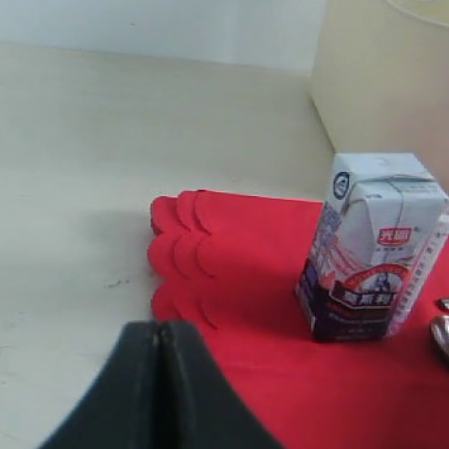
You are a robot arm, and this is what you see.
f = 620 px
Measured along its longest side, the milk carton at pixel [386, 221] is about 10.6 cm.
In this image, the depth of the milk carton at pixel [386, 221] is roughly 29.5 cm.
